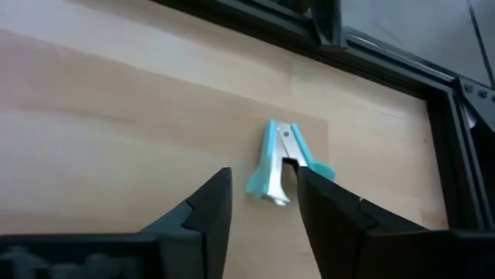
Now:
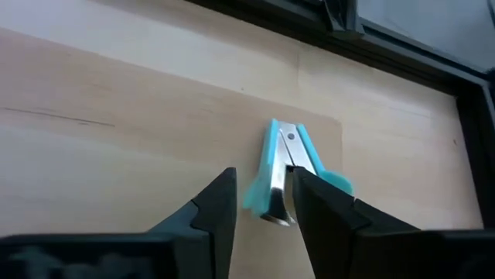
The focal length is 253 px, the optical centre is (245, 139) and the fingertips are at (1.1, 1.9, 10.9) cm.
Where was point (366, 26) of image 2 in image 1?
[350, 41]
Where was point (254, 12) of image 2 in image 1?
[247, 25]
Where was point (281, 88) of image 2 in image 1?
[276, 93]
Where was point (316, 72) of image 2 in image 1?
[307, 79]
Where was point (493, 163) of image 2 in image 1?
[454, 159]
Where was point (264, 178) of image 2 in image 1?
[264, 167]
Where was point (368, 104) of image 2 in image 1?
[352, 107]
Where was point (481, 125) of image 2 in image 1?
[446, 126]
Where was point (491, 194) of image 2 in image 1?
[453, 184]
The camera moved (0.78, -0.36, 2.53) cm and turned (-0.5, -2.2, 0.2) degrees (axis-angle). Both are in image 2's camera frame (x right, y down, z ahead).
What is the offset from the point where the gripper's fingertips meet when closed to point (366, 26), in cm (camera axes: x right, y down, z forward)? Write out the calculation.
Match in image 1: (350, 41)
Lens distortion: small
Without the rotation = (350, 41) rotated by (0.5, 2.2, -0.2) degrees = (362, 36)
Disparity in y = 36 − 26 = 10 px
Pixels from centre = 36 − 139 = -103 px
Depth = (focal length × move down − pixels from centre × move ahead) ÷ disparity = (253 × (-0.36) − (-103) × 2.53) ÷ 10 = (-91.08 − (-260.59)) ÷ 10 = 169.51 ÷ 10 = 17.0 cm
Right of the camera = (x − centre x) × depth ÷ focal length = (366 − 245) × 17.0 ÷ 253 = 8.1 cm
Down from the camera = (y − centre y) × depth ÷ focal length = (26 − 139) × 17.0 ÷ 253 = -7.6 cm
Offset = (right, down, depth) − fingertips = (8.1, -7.6, 17.0) − (1.1, 1.9, 10.9) = (7.0, -9.5, 6.1) cm
Is that point where the fingertips would close? no
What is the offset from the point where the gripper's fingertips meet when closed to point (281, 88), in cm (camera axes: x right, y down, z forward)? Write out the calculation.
Match in image 1: (276, 93)
Lens distortion: small
Without the rotation = (276, 93) rotated by (0.5, 2.2, -0.2) degrees = (286, 90)
Disparity in x = 286 − 281 = 5 px, too small to triangulate
Depth ≈ 16.2 cm
Right of the camera = (x − centre x) × depth ÷ focal length = (281 − 245) × 16.2 ÷ 253 = 2.3 cm
Down from the camera = (y − centre y) × depth ÷ focal length = (88 − 139) × 16.2 ÷ 253 = -3.3 cm
Offset = (right, down, depth) − fingertips = (2.3, -3.3, 16.2) − (1.1, 1.9, 10.9) = (1.2, -5.2, 5.3) cm
Is that point where the fingertips would close? no
